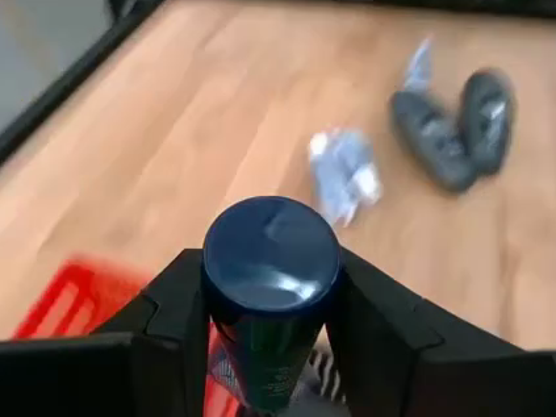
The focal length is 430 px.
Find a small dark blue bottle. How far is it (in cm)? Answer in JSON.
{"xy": [271, 247], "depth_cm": 8.9}
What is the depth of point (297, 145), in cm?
44.2
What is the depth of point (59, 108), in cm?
53.1
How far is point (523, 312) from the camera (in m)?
0.30
